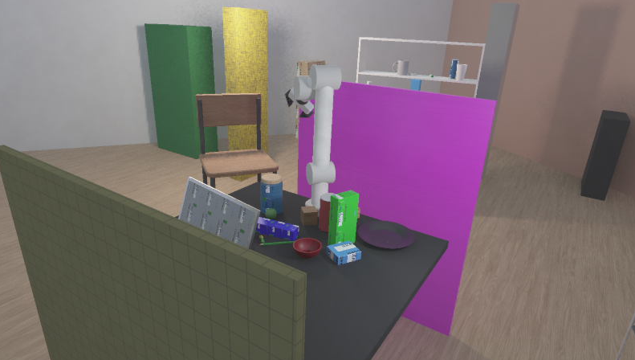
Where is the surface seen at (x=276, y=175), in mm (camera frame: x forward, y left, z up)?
(1428, 149, 16)

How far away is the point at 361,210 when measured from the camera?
185.4 centimetres

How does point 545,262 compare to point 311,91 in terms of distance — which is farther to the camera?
point 545,262

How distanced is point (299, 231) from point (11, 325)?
1.444 m

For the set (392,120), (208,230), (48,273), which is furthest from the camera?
(392,120)

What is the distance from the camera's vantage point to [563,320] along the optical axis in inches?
75.35

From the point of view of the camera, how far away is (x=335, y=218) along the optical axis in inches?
47.04

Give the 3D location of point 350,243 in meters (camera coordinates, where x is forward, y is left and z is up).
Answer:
(1.214, -0.101, -0.197)

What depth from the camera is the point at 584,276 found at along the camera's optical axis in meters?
2.268

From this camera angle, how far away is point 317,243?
121.0cm

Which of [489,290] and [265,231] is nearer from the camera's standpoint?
[265,231]

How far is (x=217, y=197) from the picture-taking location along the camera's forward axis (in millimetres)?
1117

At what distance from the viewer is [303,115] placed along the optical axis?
160.5 centimetres

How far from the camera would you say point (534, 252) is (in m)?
2.500

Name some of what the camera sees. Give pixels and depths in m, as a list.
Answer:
- cube [309, 215]: 1.361 m
- bowl [307, 247]: 1.220 m
- box [343, 217]: 1.203 m
- jar [271, 193]: 1.393 m

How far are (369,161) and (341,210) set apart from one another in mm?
614

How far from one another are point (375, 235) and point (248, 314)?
814 millimetres

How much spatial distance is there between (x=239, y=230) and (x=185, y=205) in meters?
0.257
